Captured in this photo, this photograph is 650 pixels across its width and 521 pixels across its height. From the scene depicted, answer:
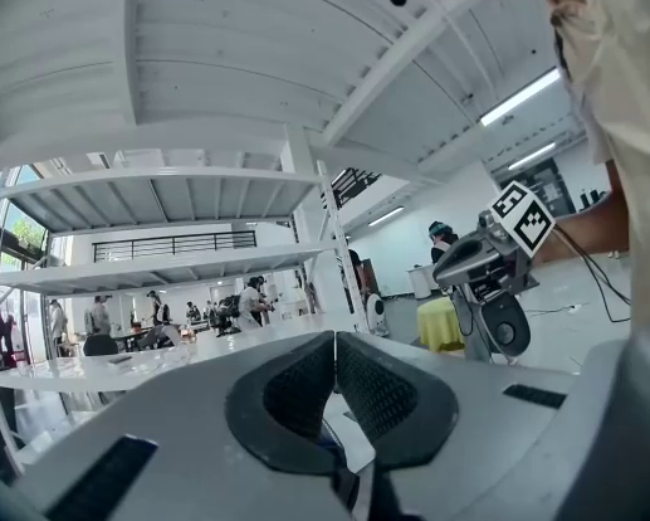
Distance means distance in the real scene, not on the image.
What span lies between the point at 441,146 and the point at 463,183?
1.27 metres

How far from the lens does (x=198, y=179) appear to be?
2.667 ft

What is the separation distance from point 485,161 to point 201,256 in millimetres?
5455

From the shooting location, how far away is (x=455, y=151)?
98.53 inches

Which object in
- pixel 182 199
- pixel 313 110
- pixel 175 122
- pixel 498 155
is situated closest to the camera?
pixel 182 199

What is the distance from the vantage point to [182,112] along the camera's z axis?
3.813 ft

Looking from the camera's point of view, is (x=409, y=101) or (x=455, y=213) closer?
(x=409, y=101)

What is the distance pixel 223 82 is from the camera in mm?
1047

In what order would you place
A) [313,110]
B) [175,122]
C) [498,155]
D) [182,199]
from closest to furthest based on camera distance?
[182,199], [175,122], [313,110], [498,155]

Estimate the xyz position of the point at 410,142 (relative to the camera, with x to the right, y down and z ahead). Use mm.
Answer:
(1308, -1783, 2416)

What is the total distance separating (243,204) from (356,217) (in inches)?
147.93

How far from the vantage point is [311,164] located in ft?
5.46

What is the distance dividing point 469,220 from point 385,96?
10.534 ft

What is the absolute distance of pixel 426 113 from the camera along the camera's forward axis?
1833 mm

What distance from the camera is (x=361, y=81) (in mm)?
1291

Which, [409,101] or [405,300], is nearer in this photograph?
[409,101]

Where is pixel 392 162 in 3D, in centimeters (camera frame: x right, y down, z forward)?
(106.3, -151.6, 262.8)

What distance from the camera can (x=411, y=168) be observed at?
2962 mm

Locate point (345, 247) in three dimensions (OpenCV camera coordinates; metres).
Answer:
(0.115, -0.075, 1.072)

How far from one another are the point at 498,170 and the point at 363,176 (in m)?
3.72

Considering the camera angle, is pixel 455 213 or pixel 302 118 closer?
pixel 302 118

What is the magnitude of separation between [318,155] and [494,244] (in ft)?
7.16

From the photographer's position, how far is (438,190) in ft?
12.62
